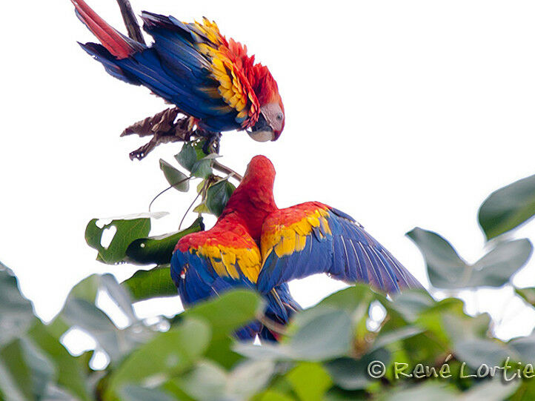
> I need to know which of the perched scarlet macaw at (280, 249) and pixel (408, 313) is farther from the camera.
the perched scarlet macaw at (280, 249)
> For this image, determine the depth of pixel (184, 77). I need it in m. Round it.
about 2.7 meters
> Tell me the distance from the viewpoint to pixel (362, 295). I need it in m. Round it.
about 1.2 meters
